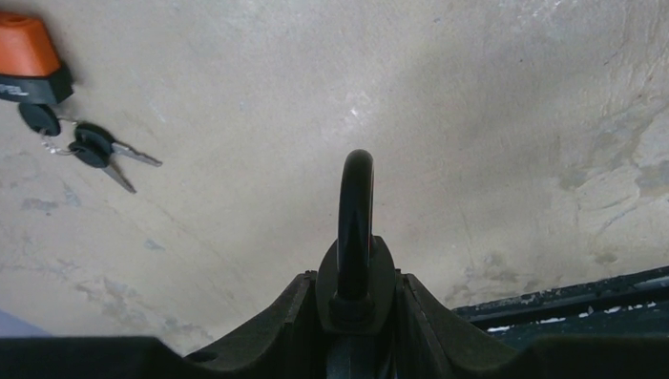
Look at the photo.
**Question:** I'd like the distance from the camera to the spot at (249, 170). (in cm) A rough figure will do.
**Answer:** 28 centimeters.

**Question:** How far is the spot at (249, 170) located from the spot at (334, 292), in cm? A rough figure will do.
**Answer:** About 17 centimeters.

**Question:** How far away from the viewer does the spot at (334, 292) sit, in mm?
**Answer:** 120 millimeters.

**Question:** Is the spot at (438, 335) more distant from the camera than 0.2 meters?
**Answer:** no

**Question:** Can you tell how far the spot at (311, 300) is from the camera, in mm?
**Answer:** 114 millimeters.

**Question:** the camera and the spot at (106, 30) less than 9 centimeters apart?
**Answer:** no

